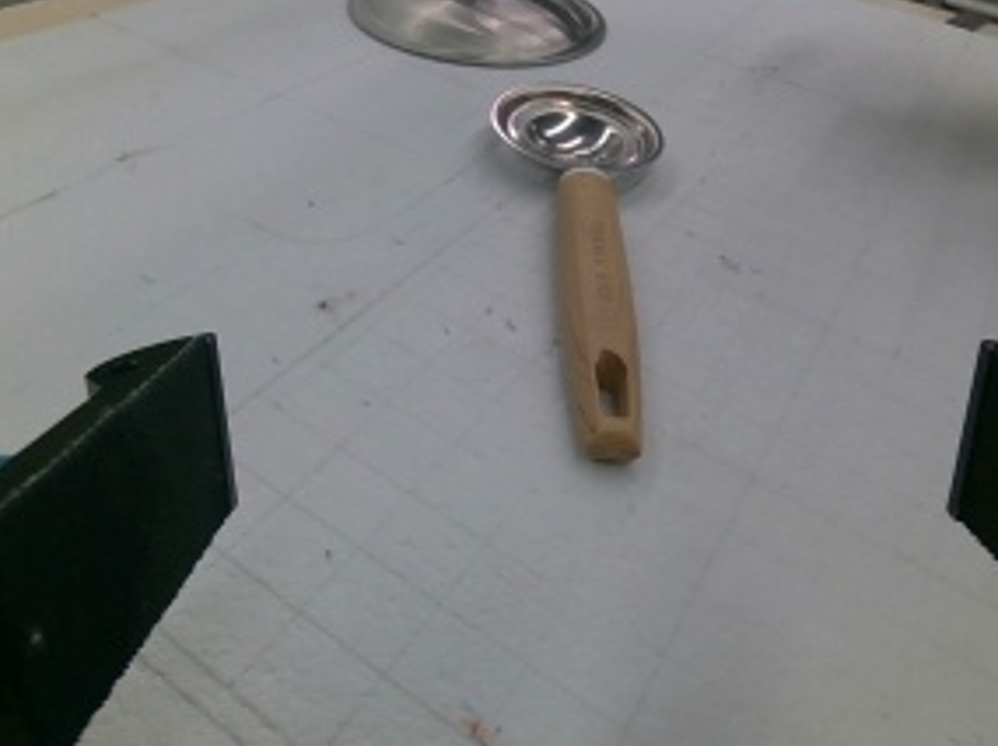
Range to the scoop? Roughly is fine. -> That's 33 centimeters.
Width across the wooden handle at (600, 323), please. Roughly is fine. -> Just about 2 centimeters.
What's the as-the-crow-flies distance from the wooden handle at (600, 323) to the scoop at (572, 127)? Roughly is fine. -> Looks like 14 centimeters.
